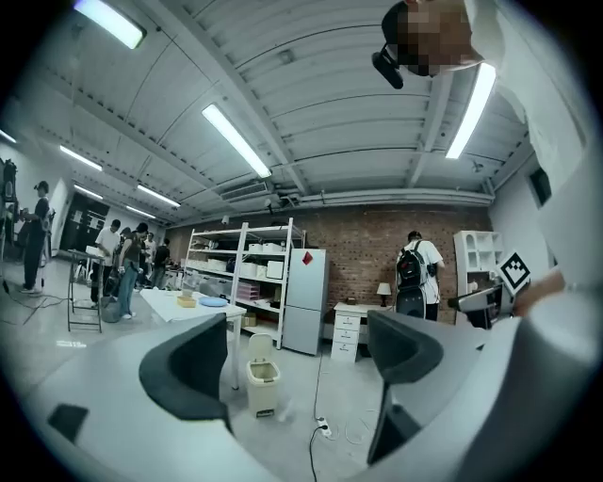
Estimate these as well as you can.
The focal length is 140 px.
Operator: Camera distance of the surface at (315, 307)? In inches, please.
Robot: 72.0
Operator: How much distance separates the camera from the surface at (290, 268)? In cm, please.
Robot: 209.6
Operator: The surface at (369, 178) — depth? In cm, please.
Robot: 235.7
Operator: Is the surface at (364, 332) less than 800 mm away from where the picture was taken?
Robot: Nope.
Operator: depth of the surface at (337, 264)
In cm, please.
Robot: 248.6
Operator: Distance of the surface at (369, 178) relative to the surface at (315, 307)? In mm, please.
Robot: 2398
